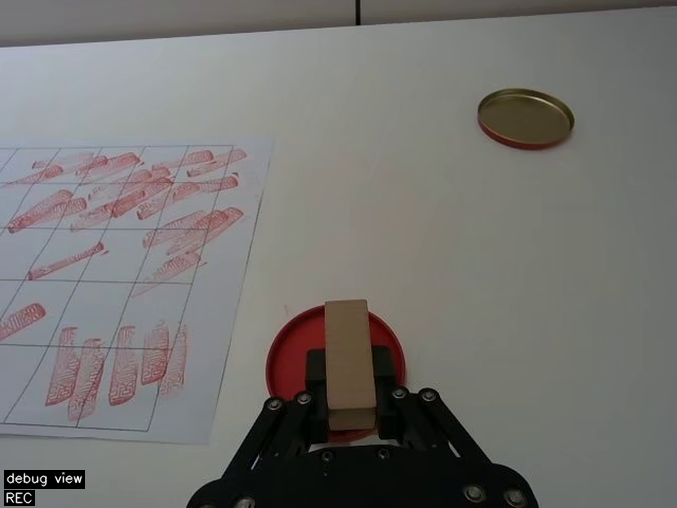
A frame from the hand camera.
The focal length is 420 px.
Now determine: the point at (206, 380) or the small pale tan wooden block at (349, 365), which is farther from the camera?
the point at (206, 380)
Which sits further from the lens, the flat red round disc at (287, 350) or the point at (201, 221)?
the point at (201, 221)
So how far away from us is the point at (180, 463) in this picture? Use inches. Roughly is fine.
approximately 7 inches
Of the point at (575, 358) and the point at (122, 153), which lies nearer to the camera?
the point at (575, 358)
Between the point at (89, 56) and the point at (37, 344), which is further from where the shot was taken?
the point at (89, 56)
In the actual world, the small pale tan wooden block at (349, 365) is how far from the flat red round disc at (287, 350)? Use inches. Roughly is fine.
approximately 2 inches
